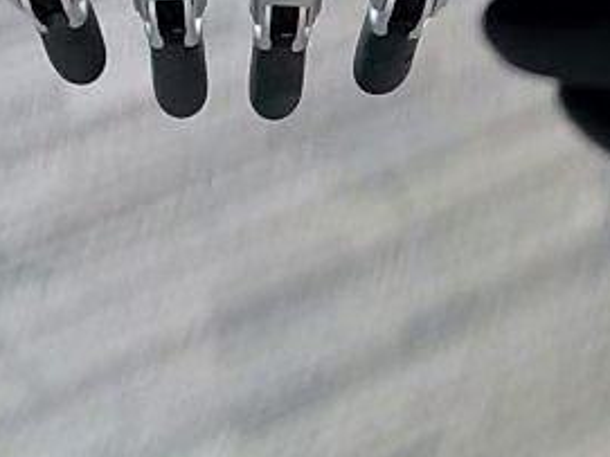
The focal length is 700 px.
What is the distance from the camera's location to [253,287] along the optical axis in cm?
58.5

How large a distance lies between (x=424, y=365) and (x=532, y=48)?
534mm

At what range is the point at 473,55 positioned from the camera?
2.161 feet

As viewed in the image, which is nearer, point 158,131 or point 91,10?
point 91,10

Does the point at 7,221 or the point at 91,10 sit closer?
the point at 91,10

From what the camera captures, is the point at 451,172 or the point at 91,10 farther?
the point at 451,172

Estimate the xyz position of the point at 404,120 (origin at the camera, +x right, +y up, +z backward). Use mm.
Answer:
(87, 97, -634)

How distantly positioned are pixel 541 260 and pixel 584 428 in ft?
0.492

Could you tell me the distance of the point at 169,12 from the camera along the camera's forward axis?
15.7 centimetres

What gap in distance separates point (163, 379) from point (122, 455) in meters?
0.065

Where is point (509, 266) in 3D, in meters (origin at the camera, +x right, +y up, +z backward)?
(0.179, -0.033, -0.644)

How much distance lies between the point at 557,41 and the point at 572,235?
0.601 metres

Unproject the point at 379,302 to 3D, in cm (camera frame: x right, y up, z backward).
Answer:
(6.2, -6.3, -61.0)

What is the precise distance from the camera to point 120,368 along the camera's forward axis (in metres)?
0.551

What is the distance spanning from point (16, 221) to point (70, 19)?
0.438 metres

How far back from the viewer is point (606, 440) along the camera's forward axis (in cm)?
65.0

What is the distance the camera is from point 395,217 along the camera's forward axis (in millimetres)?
623

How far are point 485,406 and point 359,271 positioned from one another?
0.516 feet

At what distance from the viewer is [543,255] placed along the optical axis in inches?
25.72

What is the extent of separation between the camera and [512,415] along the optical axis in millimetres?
628

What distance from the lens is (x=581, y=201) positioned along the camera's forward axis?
0.670 m
